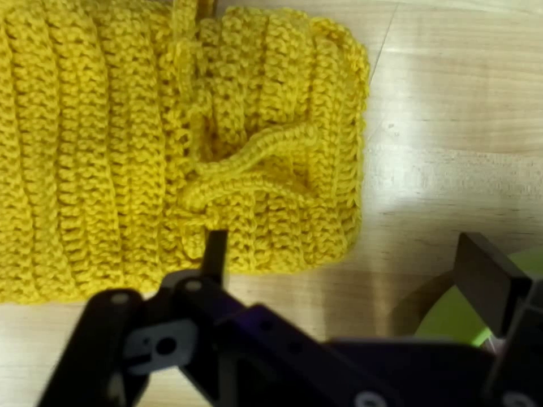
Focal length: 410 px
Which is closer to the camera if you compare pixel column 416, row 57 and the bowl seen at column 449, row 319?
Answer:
That would be the bowl seen at column 449, row 319.
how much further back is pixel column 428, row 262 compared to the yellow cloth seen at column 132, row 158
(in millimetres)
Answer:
Pixel column 428, row 262 is 44 mm farther back.
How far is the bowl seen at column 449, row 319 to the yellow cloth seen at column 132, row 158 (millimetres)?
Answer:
About 180 mm.
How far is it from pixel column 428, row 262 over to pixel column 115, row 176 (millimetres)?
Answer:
Just about 192 mm.
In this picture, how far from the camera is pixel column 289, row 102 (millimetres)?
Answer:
Roughly 207 mm from the viewpoint.
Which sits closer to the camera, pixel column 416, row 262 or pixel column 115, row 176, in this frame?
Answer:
Pretty sure it's pixel column 115, row 176.
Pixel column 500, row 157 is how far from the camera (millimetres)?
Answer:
The depth is 251 mm.
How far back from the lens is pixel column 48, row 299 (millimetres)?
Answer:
234 mm or so.
